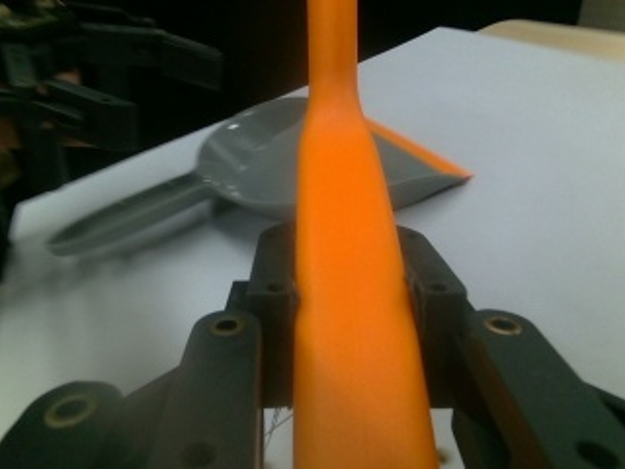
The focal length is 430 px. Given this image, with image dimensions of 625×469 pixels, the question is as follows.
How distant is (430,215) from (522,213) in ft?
0.163

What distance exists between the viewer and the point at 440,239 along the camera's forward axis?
0.786 feet

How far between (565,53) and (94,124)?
38.9 cm

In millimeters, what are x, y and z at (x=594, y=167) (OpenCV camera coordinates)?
(168, -40, 257)

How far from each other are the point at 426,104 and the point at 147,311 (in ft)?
0.905

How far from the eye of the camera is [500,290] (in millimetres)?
205

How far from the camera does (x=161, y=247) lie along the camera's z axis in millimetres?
292

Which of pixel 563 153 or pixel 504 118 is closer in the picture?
pixel 563 153

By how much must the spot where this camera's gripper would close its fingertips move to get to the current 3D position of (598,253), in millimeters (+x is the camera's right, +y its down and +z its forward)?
(133, 3, 96)

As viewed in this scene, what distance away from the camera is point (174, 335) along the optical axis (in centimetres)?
22.9

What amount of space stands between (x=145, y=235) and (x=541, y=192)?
264mm

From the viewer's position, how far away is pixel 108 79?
247 mm

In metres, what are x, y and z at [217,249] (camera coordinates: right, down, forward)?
(-0.062, 0.010, 0.277)

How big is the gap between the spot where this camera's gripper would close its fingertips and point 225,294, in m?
0.146

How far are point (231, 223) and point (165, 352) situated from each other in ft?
0.341

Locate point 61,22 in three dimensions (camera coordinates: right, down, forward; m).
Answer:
(-0.137, -0.116, 0.225)

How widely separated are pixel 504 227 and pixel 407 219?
5.4 centimetres

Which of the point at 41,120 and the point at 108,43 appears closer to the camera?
the point at 41,120

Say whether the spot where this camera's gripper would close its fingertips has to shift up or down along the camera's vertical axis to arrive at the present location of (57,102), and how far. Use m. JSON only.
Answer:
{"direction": "up", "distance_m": 0.063}

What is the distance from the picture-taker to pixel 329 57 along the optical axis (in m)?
0.101

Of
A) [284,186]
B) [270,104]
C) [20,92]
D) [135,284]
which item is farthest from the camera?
[270,104]

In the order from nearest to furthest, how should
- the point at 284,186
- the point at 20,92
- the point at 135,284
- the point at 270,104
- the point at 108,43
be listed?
the point at 20,92 → the point at 108,43 → the point at 135,284 → the point at 284,186 → the point at 270,104

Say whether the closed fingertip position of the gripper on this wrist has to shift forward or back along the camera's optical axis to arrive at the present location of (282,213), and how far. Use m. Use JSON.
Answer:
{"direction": "forward", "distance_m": 0.152}

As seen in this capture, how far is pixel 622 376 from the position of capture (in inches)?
6.45

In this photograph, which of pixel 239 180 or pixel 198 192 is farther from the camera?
pixel 239 180

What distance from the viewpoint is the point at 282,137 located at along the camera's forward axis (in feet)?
1.213

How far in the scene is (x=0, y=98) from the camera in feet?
0.567
